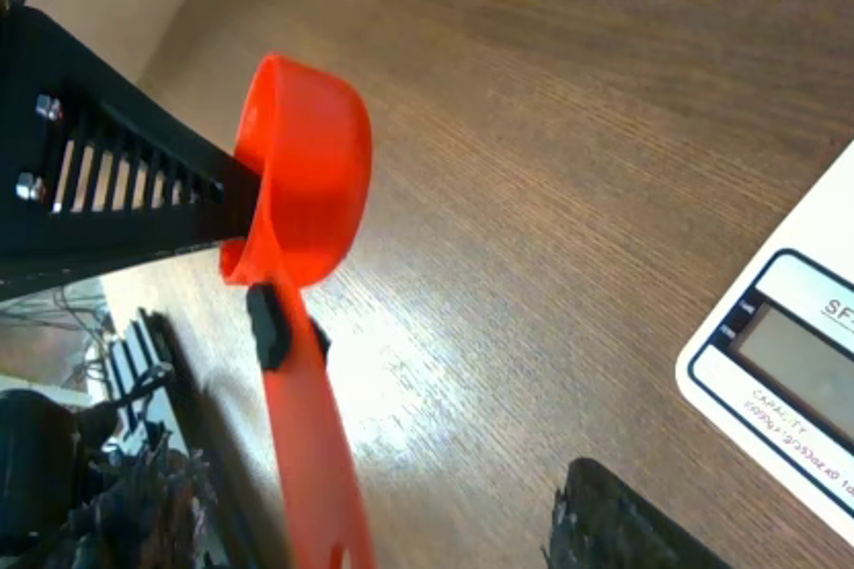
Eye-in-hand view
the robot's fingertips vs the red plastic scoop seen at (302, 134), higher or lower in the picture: lower
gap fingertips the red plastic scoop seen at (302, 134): 0.088 metres
